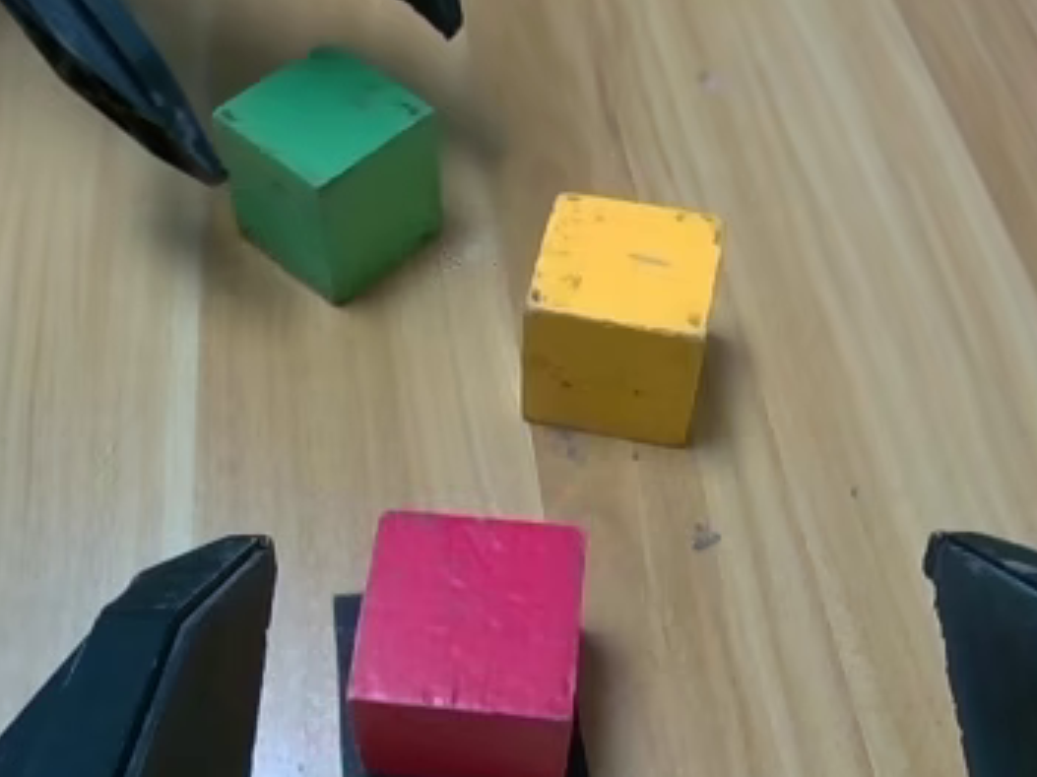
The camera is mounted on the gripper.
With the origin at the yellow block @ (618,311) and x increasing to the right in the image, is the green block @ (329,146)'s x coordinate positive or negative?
negative
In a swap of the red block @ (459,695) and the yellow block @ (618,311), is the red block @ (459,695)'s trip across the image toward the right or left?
right
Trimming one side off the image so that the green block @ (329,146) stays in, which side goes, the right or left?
right
